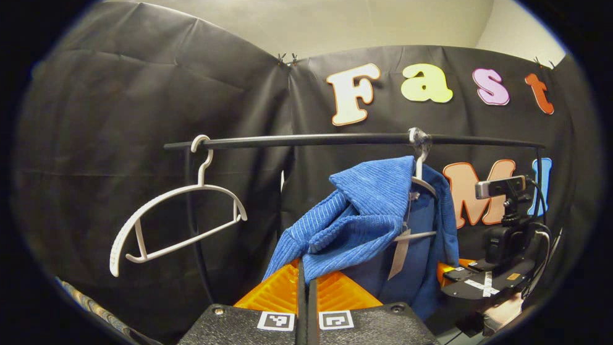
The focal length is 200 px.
**Question:** Quick one: point column 197, row 127 or the black rail @ column 344, row 140, which is farther out from the camera?
**Answer:** Point column 197, row 127.

**Question:** Measure the straight-line distance from point column 448, row 101 to the black rail @ column 344, row 140.
**Answer:** 25.8 inches.

**Question:** So how far away from us is point column 448, row 101 in this picture?
**Answer:** 22.9 inches.

**Question:** Using depth, how far is point column 292, row 136 from point column 197, row 127?
**Answer:** 17.0 inches.

**Question:** Using depth, how far is point column 348, row 151 from point column 430, row 116?
**Answer:** 15.1 inches.

**Question:** what depth is point column 252, row 45 at
**Answer:** 29.0 inches.

**Question:** How far is point column 430, row 116 from me, looking through this camera?
**Answer:** 24.6 inches.

